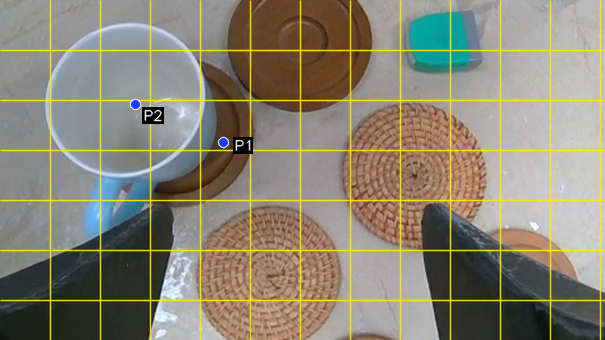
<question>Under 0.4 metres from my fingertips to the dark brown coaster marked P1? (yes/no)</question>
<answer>Yes</answer>
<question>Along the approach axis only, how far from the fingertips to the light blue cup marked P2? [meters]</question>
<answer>Roughly 0.163 metres</answer>
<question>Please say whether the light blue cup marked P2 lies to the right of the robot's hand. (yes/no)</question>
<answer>No</answer>
